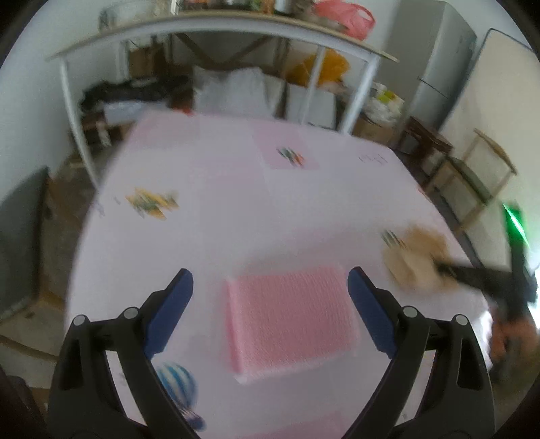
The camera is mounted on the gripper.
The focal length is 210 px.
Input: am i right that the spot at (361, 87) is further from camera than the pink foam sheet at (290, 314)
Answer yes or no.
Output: Yes
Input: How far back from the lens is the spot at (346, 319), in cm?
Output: 14 cm
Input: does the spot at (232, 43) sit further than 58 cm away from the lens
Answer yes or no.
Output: Yes
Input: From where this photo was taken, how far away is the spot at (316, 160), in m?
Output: 0.33 m
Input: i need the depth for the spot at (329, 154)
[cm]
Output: 35 cm
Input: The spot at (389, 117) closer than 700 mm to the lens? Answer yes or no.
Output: No
